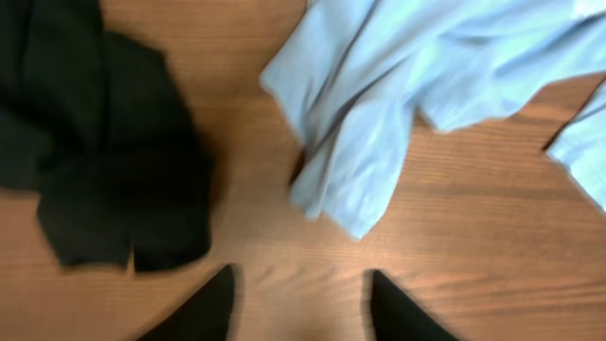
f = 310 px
the cloth near (101, 150) ahead of fingertips along the gripper's pointing direction - 16 cm.
the cloth near (101, 150) horizontal offset from tool tip - Left: 16 cm.
